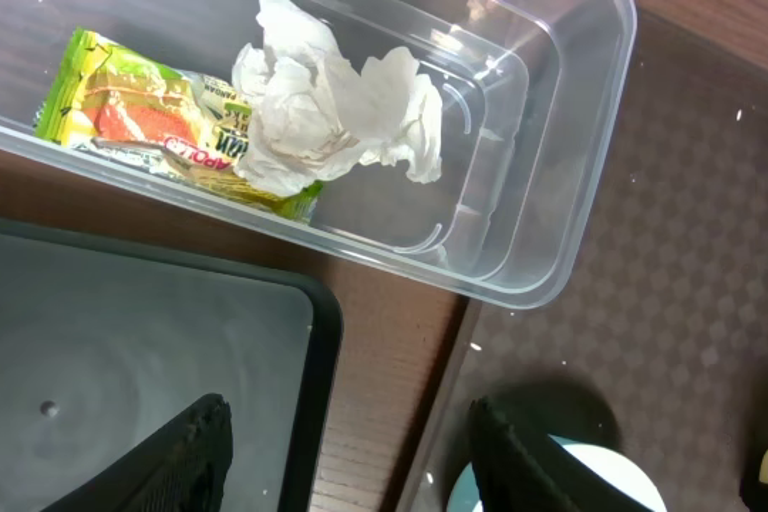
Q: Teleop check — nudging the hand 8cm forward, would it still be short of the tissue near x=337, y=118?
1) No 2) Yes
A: 2
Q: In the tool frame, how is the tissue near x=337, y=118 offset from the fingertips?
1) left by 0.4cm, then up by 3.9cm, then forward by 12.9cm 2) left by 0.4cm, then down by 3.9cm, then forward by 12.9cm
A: 1
